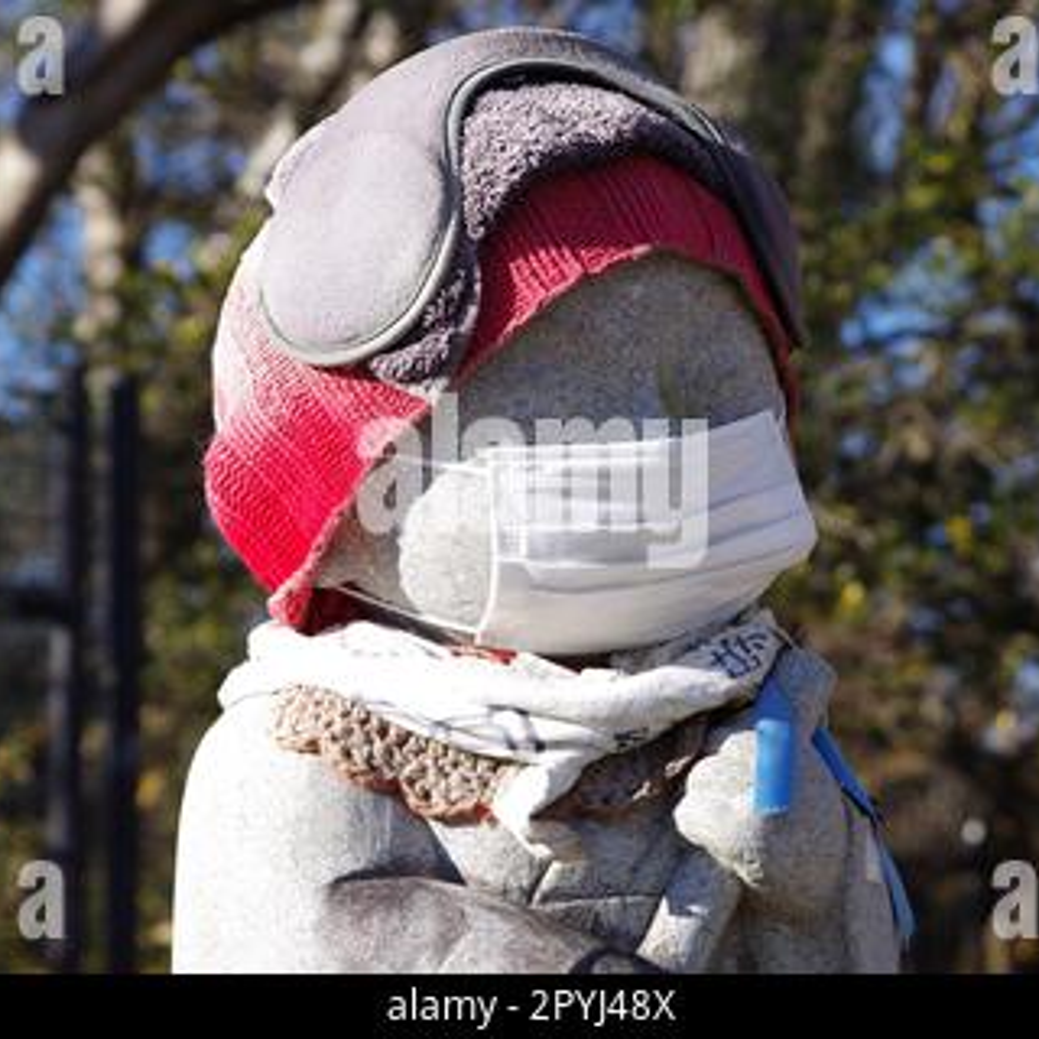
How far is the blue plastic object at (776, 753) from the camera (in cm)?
238.5
